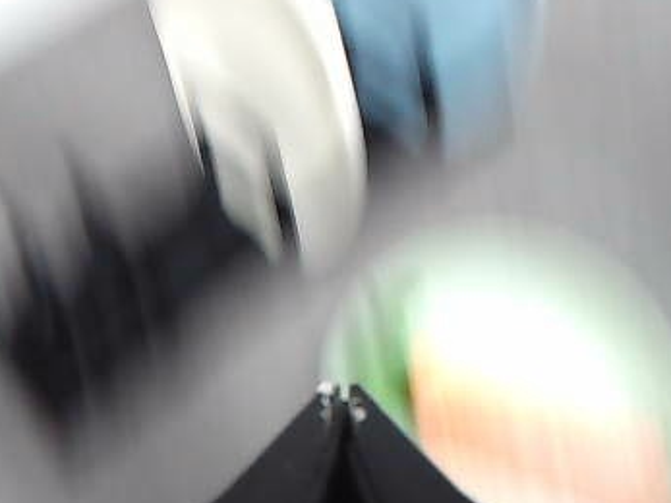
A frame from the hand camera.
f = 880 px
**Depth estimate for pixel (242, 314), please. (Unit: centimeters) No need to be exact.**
59

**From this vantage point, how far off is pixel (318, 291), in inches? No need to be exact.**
23

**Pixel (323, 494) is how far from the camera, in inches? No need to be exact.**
4

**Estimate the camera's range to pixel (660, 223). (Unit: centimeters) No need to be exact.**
58

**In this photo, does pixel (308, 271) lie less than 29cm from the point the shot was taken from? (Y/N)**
N

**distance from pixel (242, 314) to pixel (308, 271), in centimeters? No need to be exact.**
5

